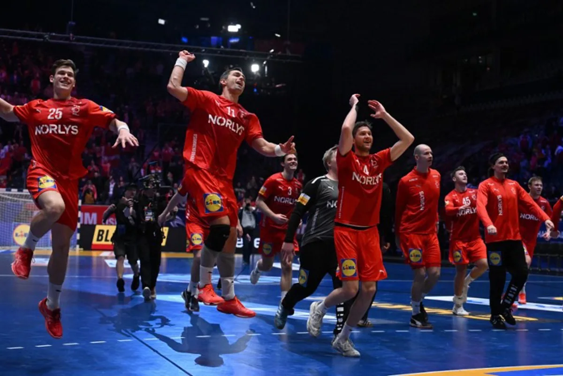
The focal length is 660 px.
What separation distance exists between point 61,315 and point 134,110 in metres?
22.7

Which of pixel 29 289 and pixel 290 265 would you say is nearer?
pixel 290 265

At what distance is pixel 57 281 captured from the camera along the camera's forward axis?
6594 millimetres

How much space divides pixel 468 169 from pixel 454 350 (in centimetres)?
1889

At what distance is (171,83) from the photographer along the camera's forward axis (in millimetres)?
6859

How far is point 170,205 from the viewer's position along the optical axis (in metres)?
9.11

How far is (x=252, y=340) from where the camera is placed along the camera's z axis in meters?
7.32

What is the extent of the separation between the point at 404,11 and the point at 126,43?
15.1m

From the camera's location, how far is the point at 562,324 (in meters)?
9.27

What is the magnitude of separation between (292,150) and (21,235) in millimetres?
17125

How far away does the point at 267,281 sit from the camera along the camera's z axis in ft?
48.9

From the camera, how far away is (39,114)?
20.8 ft

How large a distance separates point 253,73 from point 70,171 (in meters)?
25.9

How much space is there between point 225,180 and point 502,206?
163 inches

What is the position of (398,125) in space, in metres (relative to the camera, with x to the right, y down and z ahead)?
(1.21, -0.65, 6.86)

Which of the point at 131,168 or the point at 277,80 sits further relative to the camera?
the point at 277,80

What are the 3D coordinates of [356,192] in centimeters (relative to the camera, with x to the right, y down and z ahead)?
(76, 5, 670)

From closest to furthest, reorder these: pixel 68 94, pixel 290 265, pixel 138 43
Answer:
pixel 68 94 → pixel 290 265 → pixel 138 43

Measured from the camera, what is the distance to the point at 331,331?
27.0 ft

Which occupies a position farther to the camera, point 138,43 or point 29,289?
point 138,43

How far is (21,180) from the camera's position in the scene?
80.1 feet

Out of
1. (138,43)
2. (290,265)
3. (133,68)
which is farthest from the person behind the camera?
(133,68)

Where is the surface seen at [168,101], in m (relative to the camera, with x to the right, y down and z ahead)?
(-5.34, -4.08, 31.27)
